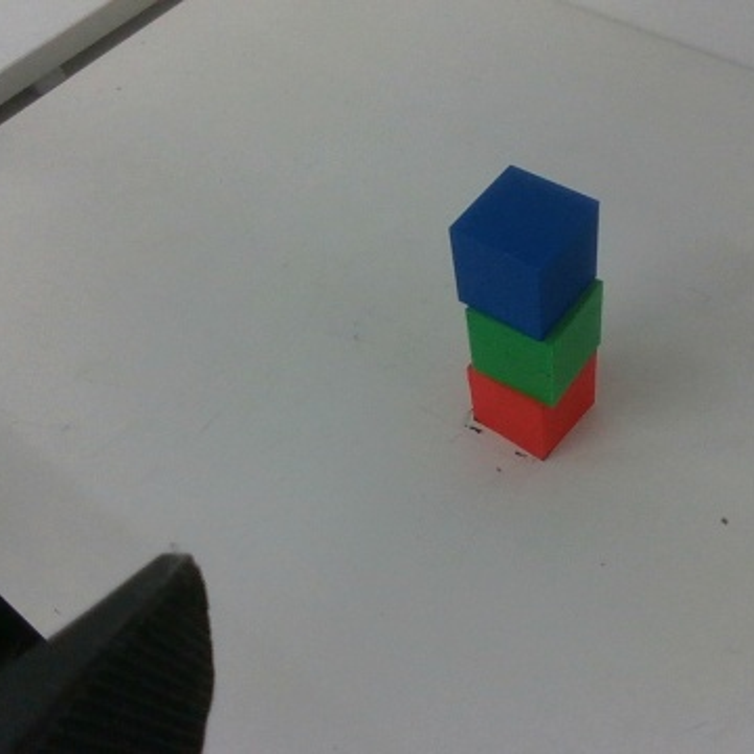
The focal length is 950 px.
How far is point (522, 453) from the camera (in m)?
0.526
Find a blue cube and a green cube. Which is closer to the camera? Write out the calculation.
Blue cube: at (524, 231), depth ~ 41.6 cm
Green cube: at (535, 365), depth ~ 46.0 cm
Compare the depths: 41.6 < 46.0
Closer to the camera: blue cube
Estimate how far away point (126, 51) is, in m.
0.784
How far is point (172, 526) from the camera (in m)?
0.523
